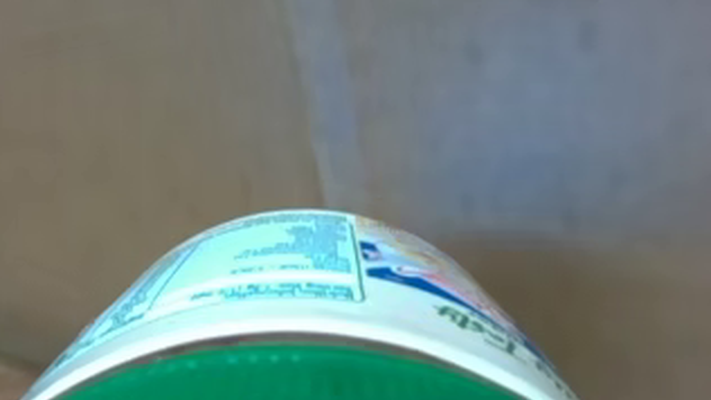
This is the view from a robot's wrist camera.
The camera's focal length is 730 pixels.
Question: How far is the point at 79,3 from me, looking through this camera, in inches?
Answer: 8.7

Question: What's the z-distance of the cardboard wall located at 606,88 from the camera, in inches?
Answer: 7.2

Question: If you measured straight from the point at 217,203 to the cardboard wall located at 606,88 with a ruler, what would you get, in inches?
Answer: 5.3

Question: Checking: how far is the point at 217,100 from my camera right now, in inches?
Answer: 8.9

